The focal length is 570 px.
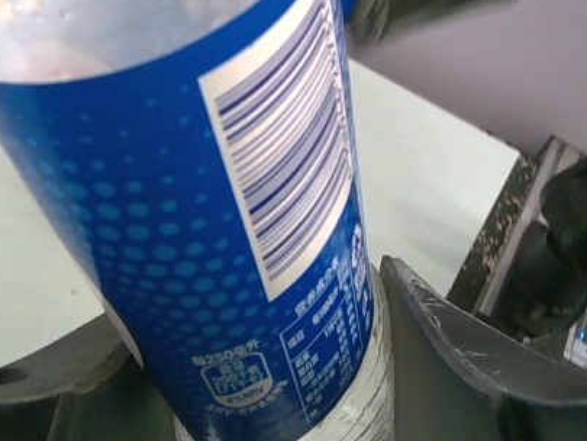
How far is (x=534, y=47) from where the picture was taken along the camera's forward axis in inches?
28.49

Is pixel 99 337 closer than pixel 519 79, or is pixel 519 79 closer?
pixel 99 337

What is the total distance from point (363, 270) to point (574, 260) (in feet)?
1.467

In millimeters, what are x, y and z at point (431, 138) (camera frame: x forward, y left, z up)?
(707, -173, 103)

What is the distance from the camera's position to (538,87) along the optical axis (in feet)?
2.459

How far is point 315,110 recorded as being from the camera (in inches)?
2.76

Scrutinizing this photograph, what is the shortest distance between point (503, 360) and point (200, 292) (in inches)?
1.79

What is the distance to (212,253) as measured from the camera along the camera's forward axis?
0.072 meters

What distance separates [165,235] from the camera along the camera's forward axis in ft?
0.226

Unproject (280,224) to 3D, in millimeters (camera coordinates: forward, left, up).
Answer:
(74, 2, 0)

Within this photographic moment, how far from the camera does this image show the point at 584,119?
29.34 inches

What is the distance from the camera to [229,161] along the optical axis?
0.212 ft

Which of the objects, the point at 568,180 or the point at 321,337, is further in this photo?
the point at 568,180

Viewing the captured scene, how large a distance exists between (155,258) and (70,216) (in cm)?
1.2

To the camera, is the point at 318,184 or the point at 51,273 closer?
the point at 318,184

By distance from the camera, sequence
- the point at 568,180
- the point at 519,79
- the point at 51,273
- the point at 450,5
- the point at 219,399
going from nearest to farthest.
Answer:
the point at 219,399 → the point at 450,5 → the point at 51,273 → the point at 568,180 → the point at 519,79

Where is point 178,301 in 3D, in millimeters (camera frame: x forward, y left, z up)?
(77, 15, -11)

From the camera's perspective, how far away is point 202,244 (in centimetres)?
7.0

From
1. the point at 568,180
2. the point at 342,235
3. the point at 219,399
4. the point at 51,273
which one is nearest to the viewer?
the point at 219,399

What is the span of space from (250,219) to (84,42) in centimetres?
2.8

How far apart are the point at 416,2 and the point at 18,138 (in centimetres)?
18.0

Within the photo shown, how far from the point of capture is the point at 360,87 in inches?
29.38
